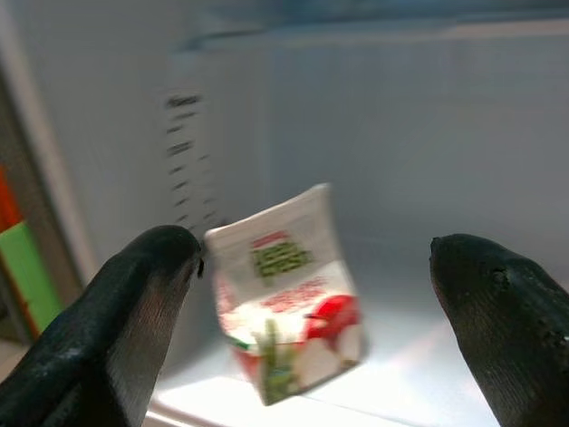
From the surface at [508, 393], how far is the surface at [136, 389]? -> 70 millimetres.
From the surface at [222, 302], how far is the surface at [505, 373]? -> 147 millimetres.
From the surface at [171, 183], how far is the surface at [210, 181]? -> 40 millimetres.
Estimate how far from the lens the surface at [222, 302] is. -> 195 millimetres.
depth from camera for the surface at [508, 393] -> 69 millimetres.
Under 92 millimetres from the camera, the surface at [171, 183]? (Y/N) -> N.
